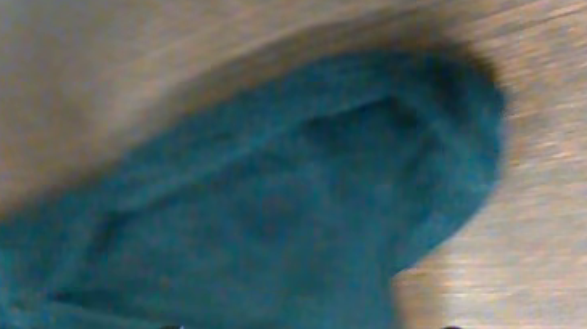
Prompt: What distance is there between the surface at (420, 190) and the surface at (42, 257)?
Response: Roughly 0.258 metres in a straight line.

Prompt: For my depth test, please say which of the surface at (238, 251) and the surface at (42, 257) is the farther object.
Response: The farther one is the surface at (42, 257).

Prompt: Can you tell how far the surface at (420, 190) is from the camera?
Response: 0.159 metres from the camera.

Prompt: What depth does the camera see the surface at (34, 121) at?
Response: It's about 0.276 metres away.

